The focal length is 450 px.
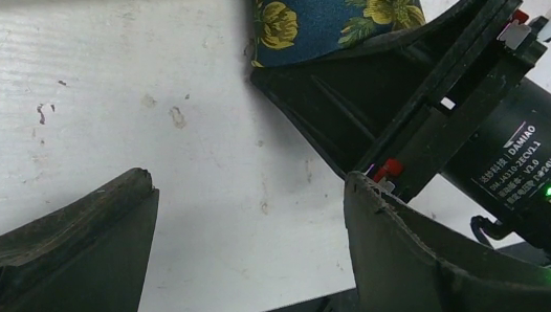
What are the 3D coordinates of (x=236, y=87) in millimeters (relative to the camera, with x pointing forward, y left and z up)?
(246, 22, 38)

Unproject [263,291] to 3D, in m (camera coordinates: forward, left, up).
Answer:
(0.261, 0.007, -0.076)

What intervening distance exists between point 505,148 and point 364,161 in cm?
5.6

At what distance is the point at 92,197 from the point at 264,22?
5.56 inches

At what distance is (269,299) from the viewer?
0.26 meters

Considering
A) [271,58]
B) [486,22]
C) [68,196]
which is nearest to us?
[486,22]

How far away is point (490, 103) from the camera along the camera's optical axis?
170mm

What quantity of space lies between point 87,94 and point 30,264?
14.3cm

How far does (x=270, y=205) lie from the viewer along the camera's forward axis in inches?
10.33

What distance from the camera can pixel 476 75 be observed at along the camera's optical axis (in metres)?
0.18

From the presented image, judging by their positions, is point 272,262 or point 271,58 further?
point 272,262

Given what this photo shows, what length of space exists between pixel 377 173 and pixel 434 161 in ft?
0.08

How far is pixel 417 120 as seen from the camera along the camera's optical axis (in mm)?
188

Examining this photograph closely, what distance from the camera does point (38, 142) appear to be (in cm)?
19.0

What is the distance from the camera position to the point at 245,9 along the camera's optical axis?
0.25 metres

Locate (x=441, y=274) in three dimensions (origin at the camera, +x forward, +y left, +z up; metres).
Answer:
(0.069, -0.025, -0.017)

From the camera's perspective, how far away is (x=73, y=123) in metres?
0.20

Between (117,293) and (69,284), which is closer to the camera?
(69,284)

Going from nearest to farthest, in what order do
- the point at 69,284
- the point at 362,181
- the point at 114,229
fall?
the point at 69,284 → the point at 114,229 → the point at 362,181

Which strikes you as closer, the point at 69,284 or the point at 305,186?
the point at 69,284

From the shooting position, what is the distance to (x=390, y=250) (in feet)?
0.31

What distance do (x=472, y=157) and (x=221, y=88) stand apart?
0.13m

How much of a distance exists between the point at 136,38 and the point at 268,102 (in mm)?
82
